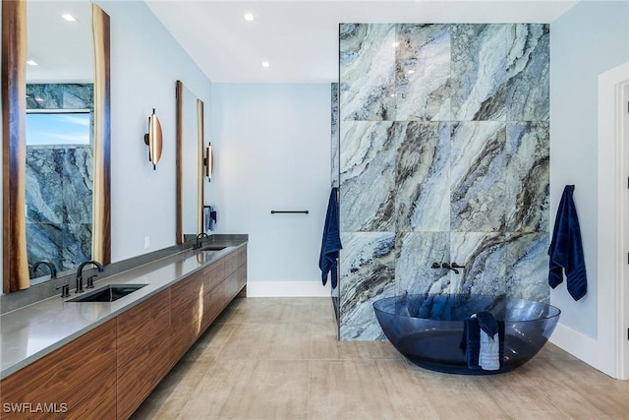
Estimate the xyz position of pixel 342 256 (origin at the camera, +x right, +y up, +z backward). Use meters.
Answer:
(0.27, -0.45, -3.87)

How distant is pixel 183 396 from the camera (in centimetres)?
268

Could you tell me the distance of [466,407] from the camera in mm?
2535

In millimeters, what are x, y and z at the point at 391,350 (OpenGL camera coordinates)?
(688, -1254, -3568)

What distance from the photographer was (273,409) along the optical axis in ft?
8.25

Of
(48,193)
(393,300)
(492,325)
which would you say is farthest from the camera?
(393,300)

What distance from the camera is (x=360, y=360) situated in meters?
3.35

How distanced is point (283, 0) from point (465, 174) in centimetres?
227

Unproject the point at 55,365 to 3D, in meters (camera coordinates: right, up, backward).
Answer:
(-0.96, -0.58, -1.49)

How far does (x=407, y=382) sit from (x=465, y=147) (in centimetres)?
222

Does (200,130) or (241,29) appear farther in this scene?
(200,130)

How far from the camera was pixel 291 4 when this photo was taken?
3420mm

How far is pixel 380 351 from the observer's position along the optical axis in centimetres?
355

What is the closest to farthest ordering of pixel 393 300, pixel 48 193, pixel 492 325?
1. pixel 48 193
2. pixel 492 325
3. pixel 393 300

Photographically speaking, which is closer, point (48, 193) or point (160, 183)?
point (48, 193)

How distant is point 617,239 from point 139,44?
13.3ft

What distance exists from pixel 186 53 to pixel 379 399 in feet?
13.2

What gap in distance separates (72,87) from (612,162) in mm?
3754

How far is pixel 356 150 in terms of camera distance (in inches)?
152

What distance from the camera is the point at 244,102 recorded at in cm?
571

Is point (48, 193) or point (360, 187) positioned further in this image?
point (360, 187)

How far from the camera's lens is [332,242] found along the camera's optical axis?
152 inches

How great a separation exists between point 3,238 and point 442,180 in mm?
3358
